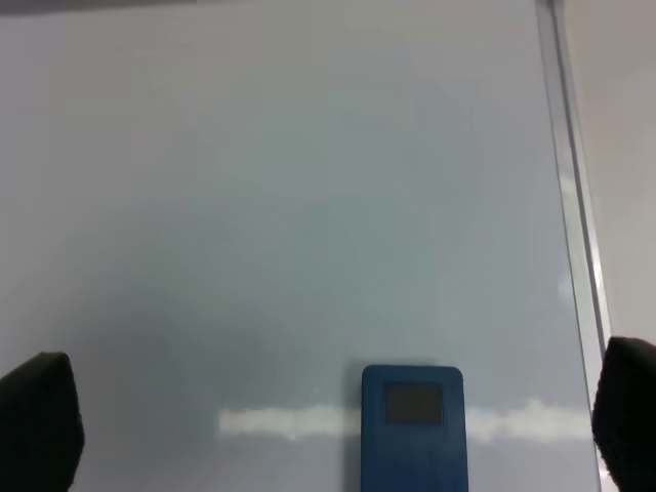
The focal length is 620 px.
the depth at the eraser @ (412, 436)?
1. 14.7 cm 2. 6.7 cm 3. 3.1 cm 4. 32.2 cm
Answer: 4
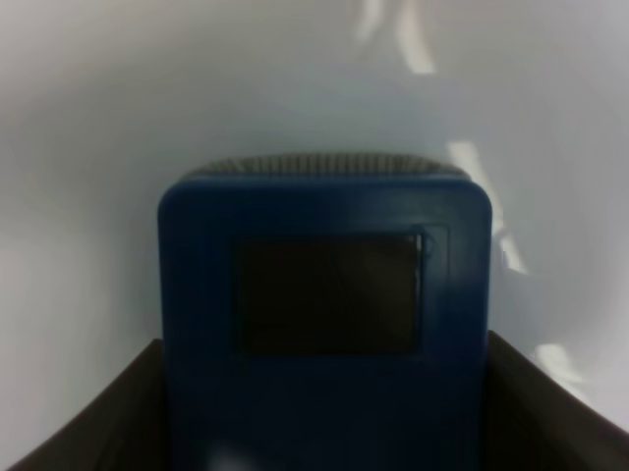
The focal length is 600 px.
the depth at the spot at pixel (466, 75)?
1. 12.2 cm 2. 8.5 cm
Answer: 1
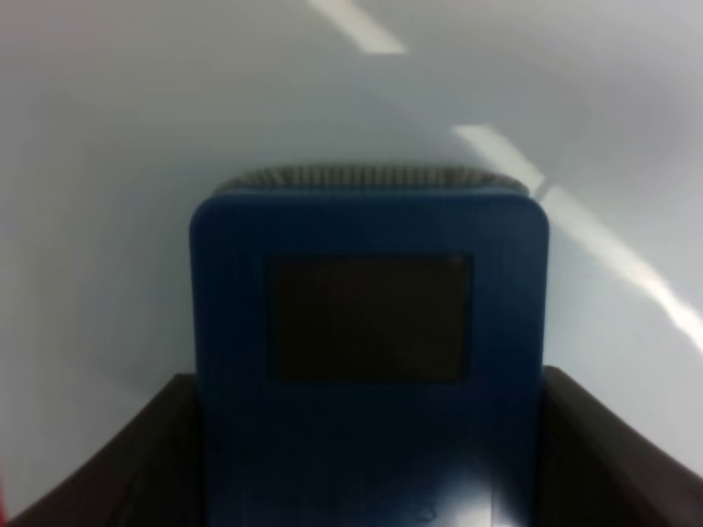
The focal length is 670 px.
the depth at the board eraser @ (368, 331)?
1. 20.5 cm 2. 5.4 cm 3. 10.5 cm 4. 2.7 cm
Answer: 3
